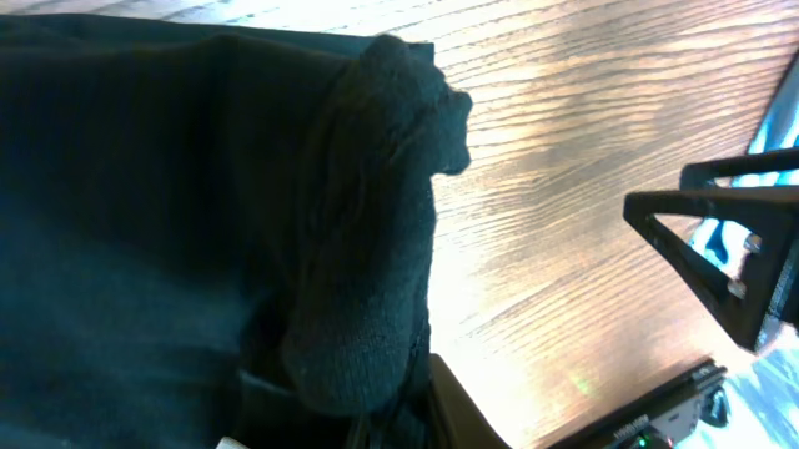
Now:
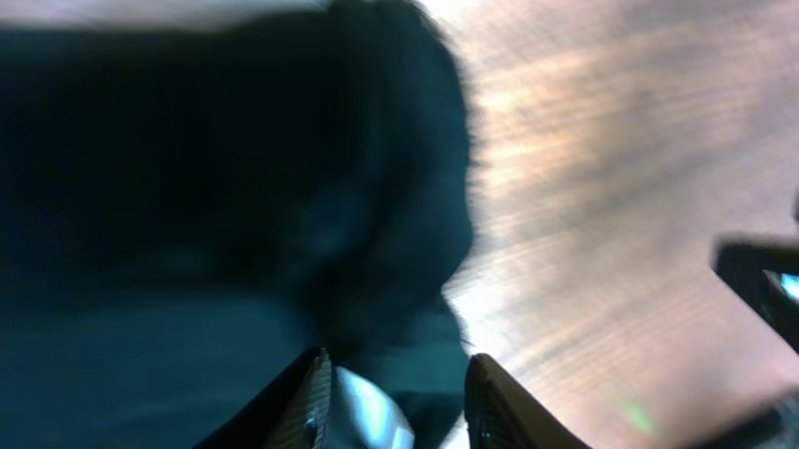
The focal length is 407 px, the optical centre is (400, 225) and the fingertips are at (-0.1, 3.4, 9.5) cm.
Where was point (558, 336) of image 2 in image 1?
[516, 298]
